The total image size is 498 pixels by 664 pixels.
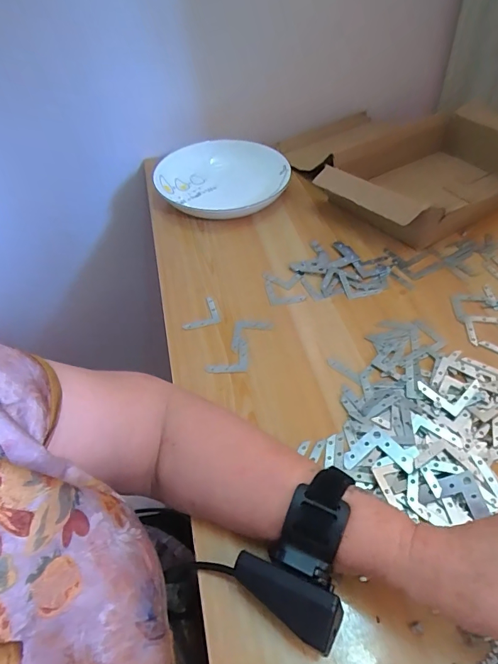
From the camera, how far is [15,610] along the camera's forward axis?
15.5 cm

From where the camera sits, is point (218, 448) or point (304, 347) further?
point (304, 347)

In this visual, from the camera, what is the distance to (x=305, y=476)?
272mm

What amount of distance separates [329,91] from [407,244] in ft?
1.403

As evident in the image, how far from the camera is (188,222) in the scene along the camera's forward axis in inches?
22.31

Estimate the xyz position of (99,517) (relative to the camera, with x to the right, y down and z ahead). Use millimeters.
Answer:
(-74, 91, 202)

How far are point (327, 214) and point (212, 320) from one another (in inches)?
9.78

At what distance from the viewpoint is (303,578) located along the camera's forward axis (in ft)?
0.837

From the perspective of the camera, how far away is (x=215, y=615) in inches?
11.13

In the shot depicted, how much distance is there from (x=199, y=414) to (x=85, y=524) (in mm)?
121

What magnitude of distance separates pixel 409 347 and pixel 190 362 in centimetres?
22.7

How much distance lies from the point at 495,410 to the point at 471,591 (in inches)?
8.09

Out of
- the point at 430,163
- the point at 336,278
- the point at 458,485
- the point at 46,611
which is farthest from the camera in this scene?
the point at 430,163

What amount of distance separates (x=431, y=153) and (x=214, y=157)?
381 millimetres

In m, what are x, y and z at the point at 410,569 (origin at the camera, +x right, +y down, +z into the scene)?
(0.090, 0.133, 0.231)

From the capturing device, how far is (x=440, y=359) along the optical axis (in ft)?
1.366

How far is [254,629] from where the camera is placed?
27.5 centimetres

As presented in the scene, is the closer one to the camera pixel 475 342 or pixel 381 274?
pixel 475 342

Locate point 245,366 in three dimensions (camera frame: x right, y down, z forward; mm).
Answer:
(-3, 35, 414)

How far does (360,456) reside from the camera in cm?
34.7

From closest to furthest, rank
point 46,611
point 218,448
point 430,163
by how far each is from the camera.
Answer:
point 46,611 → point 218,448 → point 430,163

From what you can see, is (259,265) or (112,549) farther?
(259,265)

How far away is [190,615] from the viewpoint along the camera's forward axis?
1.280 ft
